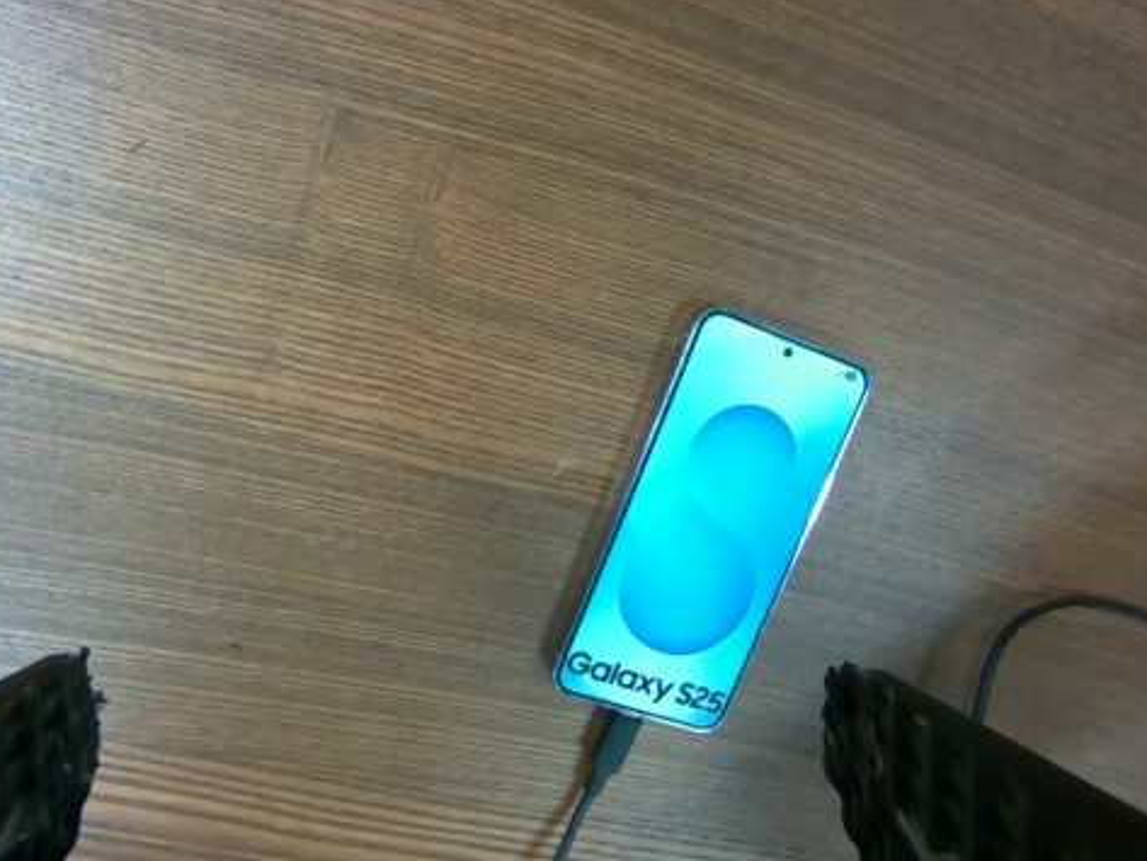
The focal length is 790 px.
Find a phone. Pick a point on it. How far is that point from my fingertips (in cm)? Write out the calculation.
Where the fingertips would meet: pixel (468, 705), depth ≈ 9.5 cm
Phone: pixel (762, 398), depth ≈ 27.3 cm
Ahead = object depth - fingertip depth = 27.3 - 9.5 = 17.8 cm
Right of the fingertips ≈ 10.0 cm
Down from the fingertips ≈ -4.4 cm
Straight-line distance = √(ahead² + right² + down²) = √(17.8² + 10.0² + (-4.4)²) = 20.9 cm
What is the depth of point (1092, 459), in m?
0.312
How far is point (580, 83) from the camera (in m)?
0.252
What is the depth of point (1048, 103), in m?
0.280
